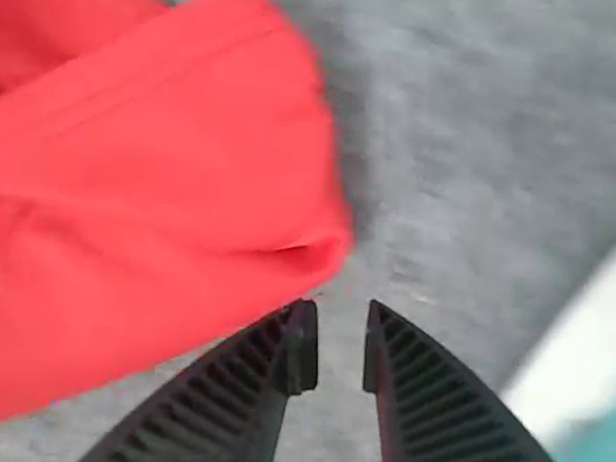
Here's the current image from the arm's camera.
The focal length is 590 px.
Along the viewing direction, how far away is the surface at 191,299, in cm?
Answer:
Estimated at 21.6 cm.
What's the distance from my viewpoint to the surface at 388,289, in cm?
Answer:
I'd estimate 22.4 cm.
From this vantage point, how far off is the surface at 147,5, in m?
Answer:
Approximately 0.197 m.
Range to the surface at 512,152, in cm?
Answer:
It's roughly 20.8 cm from the lens.
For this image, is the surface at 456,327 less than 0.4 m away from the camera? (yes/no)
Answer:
Yes.
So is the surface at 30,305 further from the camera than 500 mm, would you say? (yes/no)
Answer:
No.
